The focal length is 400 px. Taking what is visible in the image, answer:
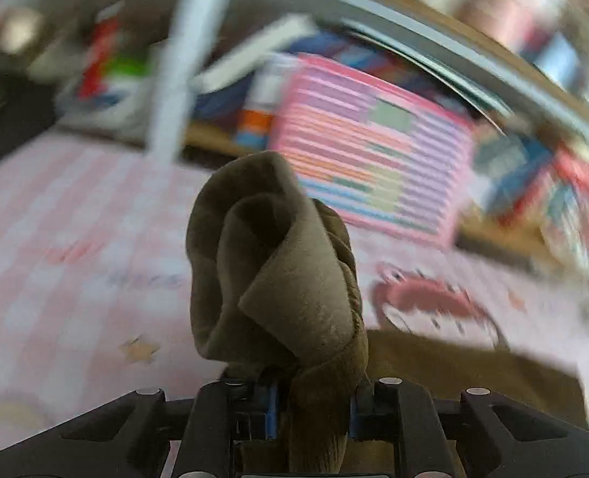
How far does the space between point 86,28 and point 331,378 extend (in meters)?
0.760

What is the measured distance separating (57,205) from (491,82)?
2.403 ft

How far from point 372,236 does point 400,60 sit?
28.1 cm

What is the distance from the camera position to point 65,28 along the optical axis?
1.941 ft

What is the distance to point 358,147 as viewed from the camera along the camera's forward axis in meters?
0.555

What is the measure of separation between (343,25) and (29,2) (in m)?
0.637

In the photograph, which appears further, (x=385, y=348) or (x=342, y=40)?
(x=342, y=40)

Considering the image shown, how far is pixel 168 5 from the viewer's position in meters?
0.668

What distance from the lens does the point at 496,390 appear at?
0.327m

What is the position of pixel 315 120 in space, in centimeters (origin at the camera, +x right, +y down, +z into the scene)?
(2.7, -16.2, 53.4)

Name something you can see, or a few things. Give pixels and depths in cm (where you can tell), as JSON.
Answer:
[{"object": "bookshelf", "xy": [558, 163], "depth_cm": 66.8}, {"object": "garment", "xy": [273, 272]}, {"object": "white post", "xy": [186, 55], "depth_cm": 47.6}]

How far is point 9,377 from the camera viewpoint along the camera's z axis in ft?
0.676

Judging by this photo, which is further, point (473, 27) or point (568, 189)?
point (568, 189)

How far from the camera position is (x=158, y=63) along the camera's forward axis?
0.544m

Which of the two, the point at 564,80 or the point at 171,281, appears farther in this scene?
the point at 564,80

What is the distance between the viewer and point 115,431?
77 mm

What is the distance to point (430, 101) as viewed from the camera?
23.36 inches

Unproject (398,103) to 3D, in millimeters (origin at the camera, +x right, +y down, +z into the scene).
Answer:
(151, -203, 561)
